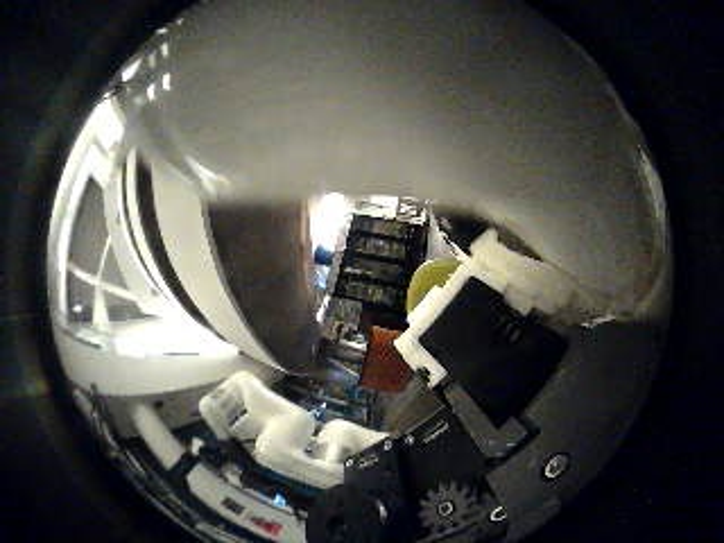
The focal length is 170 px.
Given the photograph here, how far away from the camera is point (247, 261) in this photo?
171.7 cm

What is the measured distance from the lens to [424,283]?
0.718 metres

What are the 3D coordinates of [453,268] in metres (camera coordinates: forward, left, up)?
(0.643, -0.368, -0.001)

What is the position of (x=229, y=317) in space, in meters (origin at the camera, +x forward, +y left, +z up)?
(1.901, 1.758, -0.668)

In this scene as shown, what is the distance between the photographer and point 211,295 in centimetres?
167.7

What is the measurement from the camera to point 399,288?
11.388 ft

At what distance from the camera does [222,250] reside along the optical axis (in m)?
1.362

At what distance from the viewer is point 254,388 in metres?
0.307

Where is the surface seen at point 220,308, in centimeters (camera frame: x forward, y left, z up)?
(181.5, 182.9, -53.3)

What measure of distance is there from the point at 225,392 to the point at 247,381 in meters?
0.073

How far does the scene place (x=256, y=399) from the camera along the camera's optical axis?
0.929 feet

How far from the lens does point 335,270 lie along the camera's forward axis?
3.255 meters

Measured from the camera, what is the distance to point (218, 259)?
4.280ft
